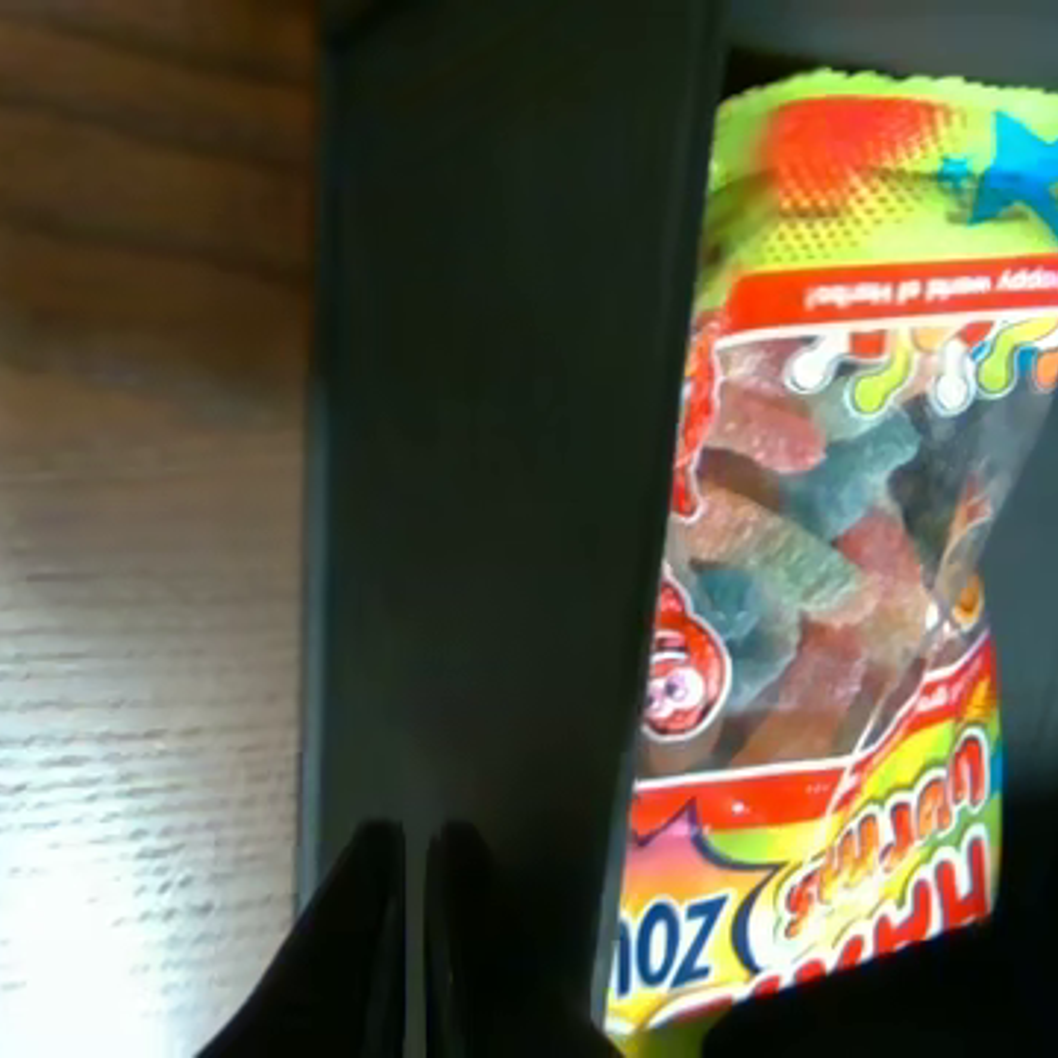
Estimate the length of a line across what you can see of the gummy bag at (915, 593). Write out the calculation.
Real size: about 14.7 cm
Edge pixels: (868, 957), (981, 85)
Apparent size = sqrt((981 - 868)^2 + (957 - 85)^2) = 879 px
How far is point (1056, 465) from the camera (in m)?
0.196
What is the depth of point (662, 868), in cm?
14.5
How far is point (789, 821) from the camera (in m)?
0.156
